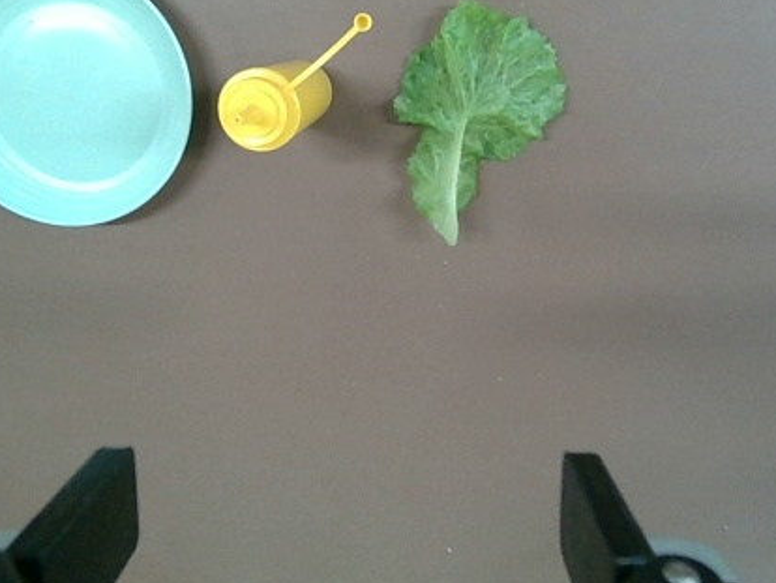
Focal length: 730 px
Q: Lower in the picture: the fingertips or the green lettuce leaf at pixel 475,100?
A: The fingertips.
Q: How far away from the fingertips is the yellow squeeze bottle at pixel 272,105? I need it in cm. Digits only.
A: 26.9
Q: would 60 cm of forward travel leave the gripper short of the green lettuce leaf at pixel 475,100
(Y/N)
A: N.
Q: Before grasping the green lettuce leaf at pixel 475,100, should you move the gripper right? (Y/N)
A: Y.
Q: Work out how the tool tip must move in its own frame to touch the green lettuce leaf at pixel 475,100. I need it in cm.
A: right 6.6, up 9.3, forward 37.4
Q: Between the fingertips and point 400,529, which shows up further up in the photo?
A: The fingertips.
